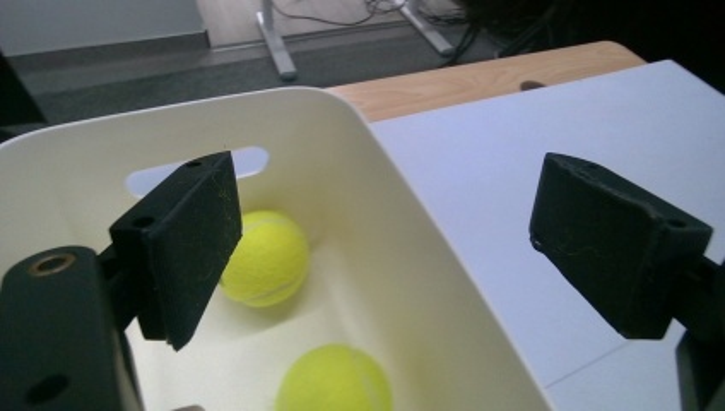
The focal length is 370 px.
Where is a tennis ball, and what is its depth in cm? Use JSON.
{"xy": [265, 271], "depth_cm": 23.0}
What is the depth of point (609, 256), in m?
0.075
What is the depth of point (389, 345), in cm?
24.7
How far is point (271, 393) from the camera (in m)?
0.240
